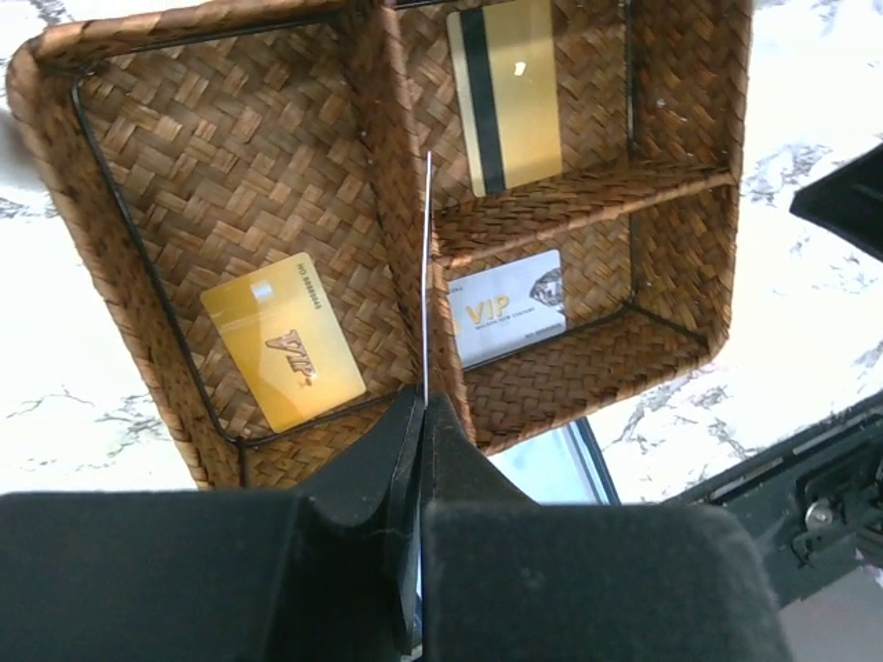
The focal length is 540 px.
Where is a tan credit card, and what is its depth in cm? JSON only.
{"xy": [273, 320], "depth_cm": 26.9}
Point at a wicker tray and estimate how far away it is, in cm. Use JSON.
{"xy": [253, 134], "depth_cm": 23.5}
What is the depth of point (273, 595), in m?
0.035
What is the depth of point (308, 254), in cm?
26.3
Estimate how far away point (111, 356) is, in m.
0.259
